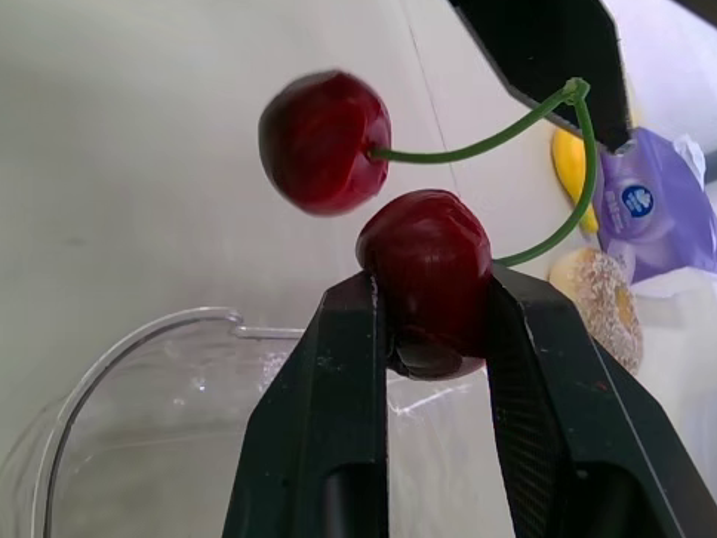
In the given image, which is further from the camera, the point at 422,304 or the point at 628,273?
the point at 628,273

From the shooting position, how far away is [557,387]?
6.4 cm

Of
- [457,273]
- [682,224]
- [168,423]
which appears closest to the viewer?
[457,273]

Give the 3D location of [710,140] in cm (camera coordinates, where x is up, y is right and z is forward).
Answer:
(15.7, 43.0, 68.0)

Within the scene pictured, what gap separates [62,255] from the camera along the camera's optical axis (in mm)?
200

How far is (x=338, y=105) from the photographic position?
0.386 ft

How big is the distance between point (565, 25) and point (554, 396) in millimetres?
85

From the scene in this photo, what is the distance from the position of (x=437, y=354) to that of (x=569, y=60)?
69 mm

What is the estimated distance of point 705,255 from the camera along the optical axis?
15.94 inches

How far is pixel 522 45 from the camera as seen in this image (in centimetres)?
11.6

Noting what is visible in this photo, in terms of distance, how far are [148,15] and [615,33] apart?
8.25 inches

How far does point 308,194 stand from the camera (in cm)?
12.3

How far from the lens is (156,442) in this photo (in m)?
0.20

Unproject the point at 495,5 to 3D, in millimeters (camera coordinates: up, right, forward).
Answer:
(54, 28, 115)

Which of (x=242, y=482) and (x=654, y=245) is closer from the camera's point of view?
(x=242, y=482)

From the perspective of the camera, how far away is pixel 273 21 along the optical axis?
301mm

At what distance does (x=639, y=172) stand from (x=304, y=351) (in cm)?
42.7

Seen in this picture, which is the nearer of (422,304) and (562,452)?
(562,452)

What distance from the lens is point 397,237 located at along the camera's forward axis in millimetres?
92

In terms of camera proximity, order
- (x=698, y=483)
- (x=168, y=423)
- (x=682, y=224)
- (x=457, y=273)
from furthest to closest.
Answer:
(x=682, y=224) > (x=168, y=423) > (x=457, y=273) > (x=698, y=483)

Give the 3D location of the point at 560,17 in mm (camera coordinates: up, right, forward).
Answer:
(52, 41, 114)

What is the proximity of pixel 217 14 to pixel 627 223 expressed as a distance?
32.9cm

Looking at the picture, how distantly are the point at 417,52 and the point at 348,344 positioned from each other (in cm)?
34.6
